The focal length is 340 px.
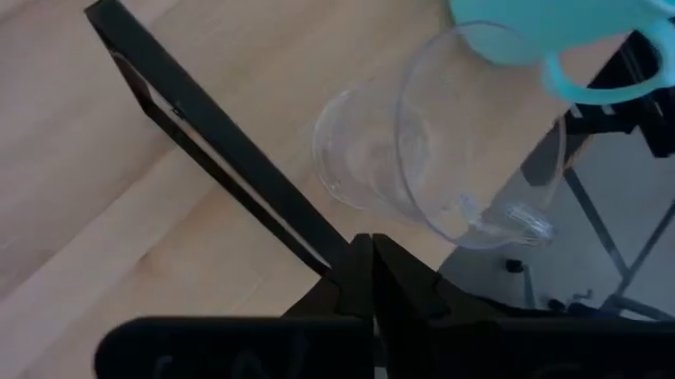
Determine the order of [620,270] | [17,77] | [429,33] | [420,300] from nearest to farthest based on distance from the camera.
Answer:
[420,300] → [429,33] → [17,77] → [620,270]

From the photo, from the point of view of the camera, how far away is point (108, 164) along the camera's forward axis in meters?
0.28

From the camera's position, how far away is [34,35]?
0.823ft

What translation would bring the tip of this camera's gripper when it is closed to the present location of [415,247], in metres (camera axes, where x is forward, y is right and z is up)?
(0.119, 0.040, -0.018)

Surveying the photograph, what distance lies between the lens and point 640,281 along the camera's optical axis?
2114mm

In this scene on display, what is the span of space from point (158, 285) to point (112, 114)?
15.1 cm

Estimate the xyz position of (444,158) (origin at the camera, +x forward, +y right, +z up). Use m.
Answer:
(0.231, 0.071, 0.023)

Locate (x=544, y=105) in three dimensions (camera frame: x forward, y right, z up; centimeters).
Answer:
(24.9, 15.0, 6.3)

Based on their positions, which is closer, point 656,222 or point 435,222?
point 435,222

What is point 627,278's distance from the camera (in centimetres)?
204.8

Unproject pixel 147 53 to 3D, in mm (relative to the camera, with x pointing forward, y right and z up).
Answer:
(134, -76, 55)

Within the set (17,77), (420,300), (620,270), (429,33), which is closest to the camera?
(420,300)

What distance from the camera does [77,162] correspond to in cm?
26.9

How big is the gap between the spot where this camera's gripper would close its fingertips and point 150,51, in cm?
11.6

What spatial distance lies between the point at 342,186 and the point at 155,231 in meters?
0.19

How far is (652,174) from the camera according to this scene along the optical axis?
2058mm

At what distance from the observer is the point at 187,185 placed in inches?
11.91

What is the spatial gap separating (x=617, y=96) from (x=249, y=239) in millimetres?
297

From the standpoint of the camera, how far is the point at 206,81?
16.7 cm

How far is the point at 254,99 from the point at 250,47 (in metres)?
0.03

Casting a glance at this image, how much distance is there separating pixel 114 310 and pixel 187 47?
243 mm

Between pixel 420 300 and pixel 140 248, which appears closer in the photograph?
pixel 420 300

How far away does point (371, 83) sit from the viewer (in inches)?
8.09

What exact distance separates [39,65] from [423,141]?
11.35 inches

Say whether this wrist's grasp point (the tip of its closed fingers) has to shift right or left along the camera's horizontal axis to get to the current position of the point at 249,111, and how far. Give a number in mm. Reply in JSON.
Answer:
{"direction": "left", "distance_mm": 57}

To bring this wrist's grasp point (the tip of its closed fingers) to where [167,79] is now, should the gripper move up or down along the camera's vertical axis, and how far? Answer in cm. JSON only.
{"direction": "up", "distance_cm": 6.5}

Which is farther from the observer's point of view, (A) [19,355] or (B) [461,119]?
(A) [19,355]
